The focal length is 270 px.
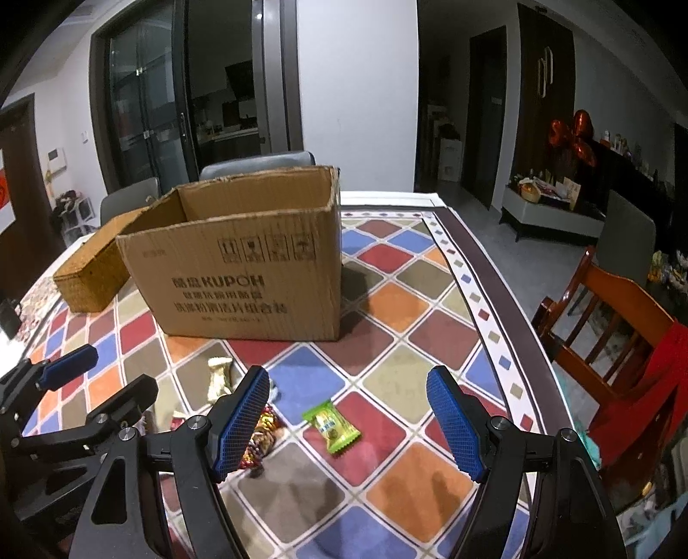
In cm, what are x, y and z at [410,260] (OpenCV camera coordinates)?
(9.7, -5.5, 40.1)

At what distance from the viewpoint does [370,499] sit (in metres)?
0.161

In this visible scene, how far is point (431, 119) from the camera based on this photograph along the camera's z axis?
9.594 feet

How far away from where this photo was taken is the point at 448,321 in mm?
304

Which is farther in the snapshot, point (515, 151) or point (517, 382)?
point (515, 151)

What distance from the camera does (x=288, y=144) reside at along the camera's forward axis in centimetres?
126.5

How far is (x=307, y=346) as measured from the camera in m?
0.282

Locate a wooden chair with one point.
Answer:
[611,318]

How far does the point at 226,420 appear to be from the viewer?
7.8 centimetres

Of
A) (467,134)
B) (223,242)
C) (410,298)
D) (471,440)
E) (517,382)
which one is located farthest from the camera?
(467,134)

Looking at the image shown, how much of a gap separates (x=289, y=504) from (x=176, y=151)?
1898mm

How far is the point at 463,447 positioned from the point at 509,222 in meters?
2.625

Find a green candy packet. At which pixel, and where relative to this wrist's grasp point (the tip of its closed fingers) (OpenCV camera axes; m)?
(331,426), offset (-0.015, 0.071, 0.071)

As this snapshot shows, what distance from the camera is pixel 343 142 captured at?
1.205 metres

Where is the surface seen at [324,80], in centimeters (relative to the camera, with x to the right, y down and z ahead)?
(-11.5, -105.8, 98.0)

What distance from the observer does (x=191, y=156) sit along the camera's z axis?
1277 mm

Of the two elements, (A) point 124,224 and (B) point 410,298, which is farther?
(A) point 124,224

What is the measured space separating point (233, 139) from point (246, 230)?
353.3 centimetres

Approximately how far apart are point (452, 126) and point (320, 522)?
3.926m
